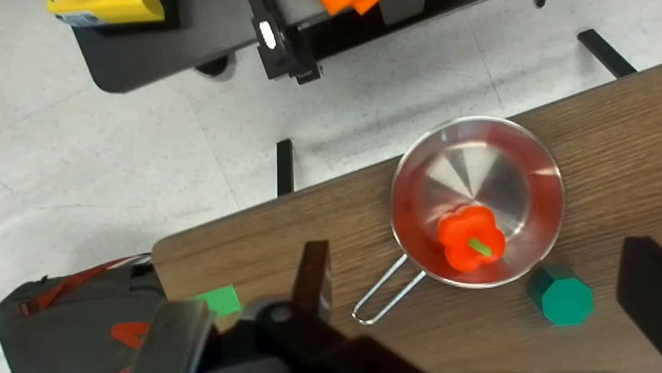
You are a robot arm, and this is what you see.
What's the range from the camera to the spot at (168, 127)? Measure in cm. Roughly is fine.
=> 123 centimetres
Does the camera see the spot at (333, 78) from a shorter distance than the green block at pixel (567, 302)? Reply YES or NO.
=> NO
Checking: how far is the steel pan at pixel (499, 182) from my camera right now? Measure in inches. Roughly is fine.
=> 17 inches
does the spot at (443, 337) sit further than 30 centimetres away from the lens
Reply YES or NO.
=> YES
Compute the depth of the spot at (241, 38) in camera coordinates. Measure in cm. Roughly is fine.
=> 45 centimetres
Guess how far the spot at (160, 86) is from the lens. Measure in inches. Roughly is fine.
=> 48 inches
